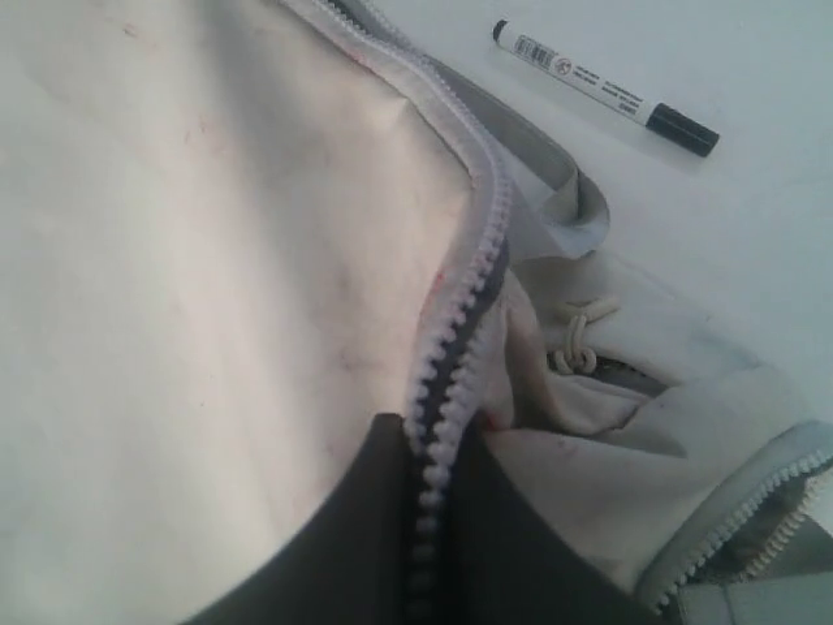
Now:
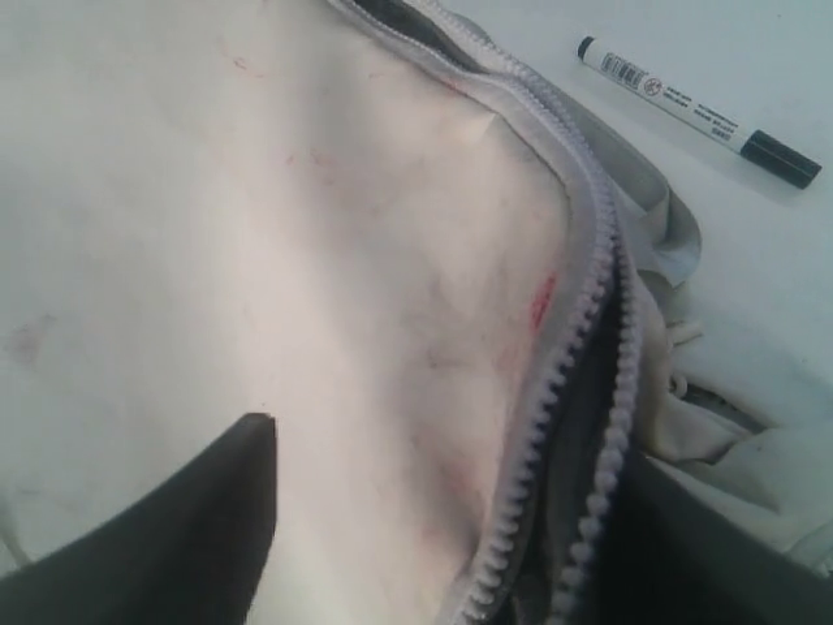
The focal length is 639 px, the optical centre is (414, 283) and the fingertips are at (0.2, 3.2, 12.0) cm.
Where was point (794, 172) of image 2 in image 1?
[695, 142]
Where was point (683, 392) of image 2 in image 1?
[593, 366]
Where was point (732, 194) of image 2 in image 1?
[639, 165]
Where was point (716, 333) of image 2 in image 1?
[628, 302]
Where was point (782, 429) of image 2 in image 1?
[683, 385]
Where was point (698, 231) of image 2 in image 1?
[605, 204]
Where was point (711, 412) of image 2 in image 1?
[609, 384]
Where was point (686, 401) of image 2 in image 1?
[590, 376]
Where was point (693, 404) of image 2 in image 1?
[594, 379]
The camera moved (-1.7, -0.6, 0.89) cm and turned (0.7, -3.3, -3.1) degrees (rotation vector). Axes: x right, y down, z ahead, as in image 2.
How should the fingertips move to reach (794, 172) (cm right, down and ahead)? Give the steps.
Match in image 1: (695, 142)
Lens distortion: small
Without the rotation = (695, 142) rotated by (-0.7, 3.3, 3.1) degrees = (747, 163)
Shift in x = 747 − 794 = -47 px
Pixels from centre = 747 − 414 = 333 px
Depth = (focal length × move right − pixels from centre × move ahead) ÷ shift = (639 × (-1.7) − 333 × 0.89) ÷ (-47) = (-1086.3 − 296.37) ÷ (-47) = -1382.67 ÷ (-47) = 29.4 cm
Right of the camera ≈ 17.3 cm
Down from the camera ≈ -5.1 cm
Offset = (right, down, depth) − fingertips = (17.3, -5.1, 29.4) − (0.2, 3.2, 12.0) = (17.1, -8.3, 17.4) cm
Between the fingers? no
